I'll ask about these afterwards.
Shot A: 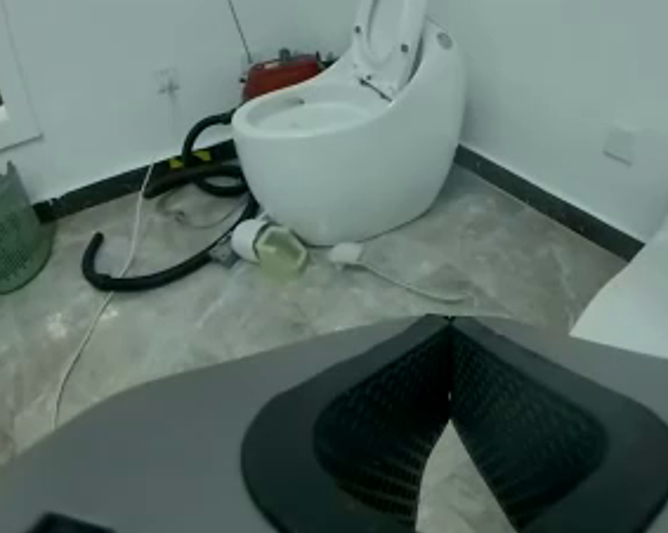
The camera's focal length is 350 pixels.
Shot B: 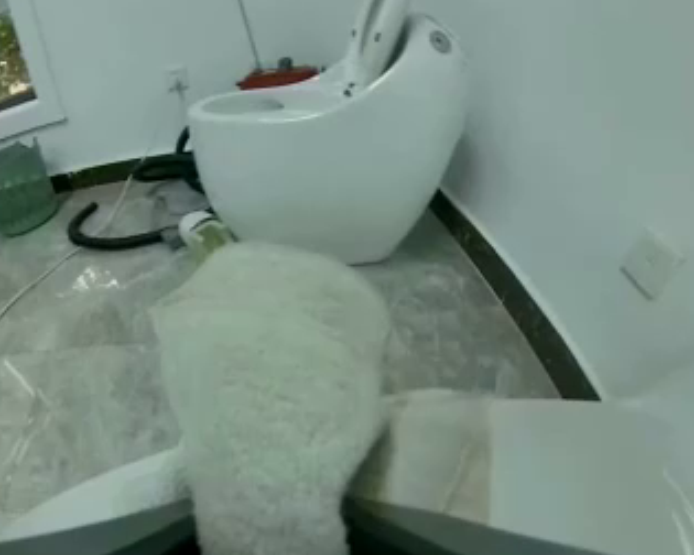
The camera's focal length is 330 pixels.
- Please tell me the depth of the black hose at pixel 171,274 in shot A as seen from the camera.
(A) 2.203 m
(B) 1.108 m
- B
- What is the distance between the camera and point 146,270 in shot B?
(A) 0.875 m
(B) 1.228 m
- A
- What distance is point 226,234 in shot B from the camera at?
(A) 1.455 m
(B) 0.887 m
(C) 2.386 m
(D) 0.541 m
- B
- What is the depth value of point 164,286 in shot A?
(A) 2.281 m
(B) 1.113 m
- B
